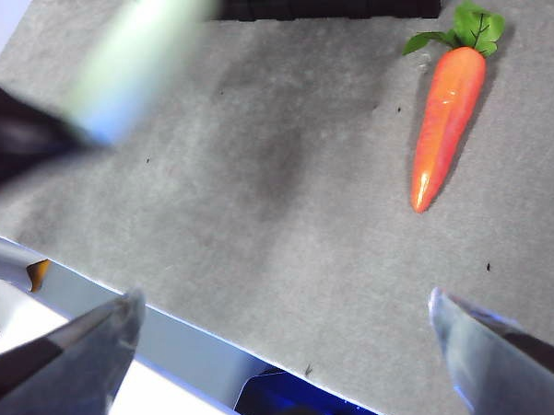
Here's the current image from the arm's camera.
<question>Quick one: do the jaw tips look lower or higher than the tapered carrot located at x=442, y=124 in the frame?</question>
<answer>lower</answer>
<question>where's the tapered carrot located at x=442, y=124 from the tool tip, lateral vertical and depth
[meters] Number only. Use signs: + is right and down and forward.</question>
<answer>[0.122, -0.023, 0.223]</answer>
